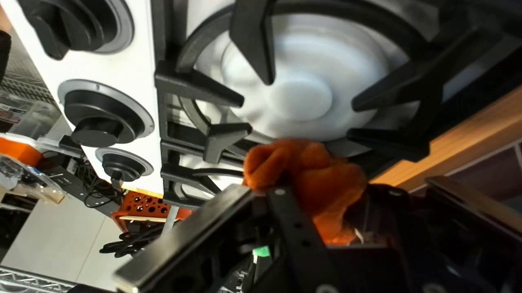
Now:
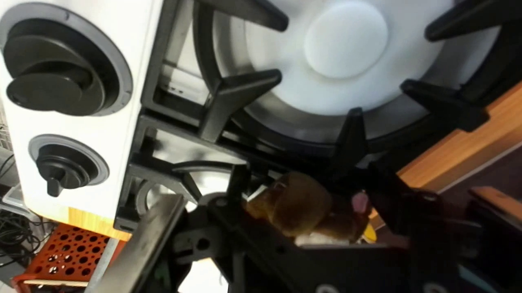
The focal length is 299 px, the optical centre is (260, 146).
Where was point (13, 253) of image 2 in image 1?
[109, 195]
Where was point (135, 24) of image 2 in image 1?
[143, 88]
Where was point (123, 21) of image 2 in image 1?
[135, 87]
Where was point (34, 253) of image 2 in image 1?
[124, 194]
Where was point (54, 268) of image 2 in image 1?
[140, 207]
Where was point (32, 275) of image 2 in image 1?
[125, 212]
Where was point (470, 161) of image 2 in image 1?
[452, 161]
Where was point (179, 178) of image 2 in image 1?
[198, 180]
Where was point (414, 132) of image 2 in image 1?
[373, 157]
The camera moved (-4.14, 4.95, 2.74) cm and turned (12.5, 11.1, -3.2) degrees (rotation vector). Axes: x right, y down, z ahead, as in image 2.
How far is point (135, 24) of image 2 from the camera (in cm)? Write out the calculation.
Match in image 1: (143, 88)
Lens distortion: small
Without the rotation = (143, 88) rotated by (-12.5, -11.1, 3.2) degrees = (75, 143)
Shift in y = 143 − 24 = 119 px
Pixels from centre = 143 − 146 = -3 px
Depth = (focal length × move down − pixels from centre × move ahead) / shift = (299 × 4.95 − (-3) × 2.74) / 119 = (1480.05 − (-8.22)) / 119 = 1488.27 / 119 = 12.5 cm
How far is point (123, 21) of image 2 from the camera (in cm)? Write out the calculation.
Match in image 1: (135, 87)
Lens distortion: small
Without the rotation = (135, 87) rotated by (-12.5, -11.1, 3.2) degrees = (66, 141)
Shift in y = 141 − 21 = 120 px
Pixels from centre = 141 − 146 = -5 px
Depth = (focal length × move down − pixels from centre × move ahead) / shift = (299 × 4.95 − (-5) × 2.74) / 120 = (1480.05 − (-13.7)) / 120 = 1493.75 / 120 = 12.4 cm
